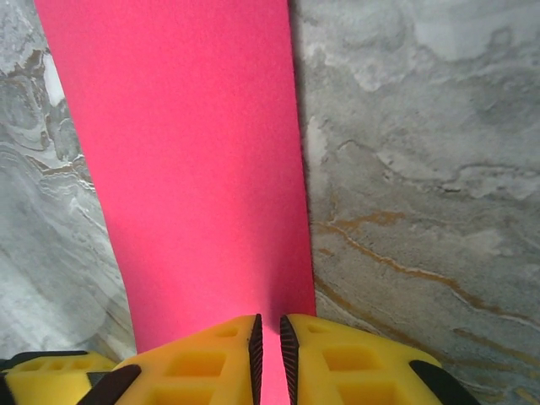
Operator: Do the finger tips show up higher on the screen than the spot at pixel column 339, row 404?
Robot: yes
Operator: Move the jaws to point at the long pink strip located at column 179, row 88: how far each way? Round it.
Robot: 0.02 meters to the left / 0.06 meters up
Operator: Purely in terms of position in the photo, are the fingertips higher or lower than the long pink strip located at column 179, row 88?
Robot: lower
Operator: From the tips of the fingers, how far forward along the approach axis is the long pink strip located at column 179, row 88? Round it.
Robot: 0.02 meters
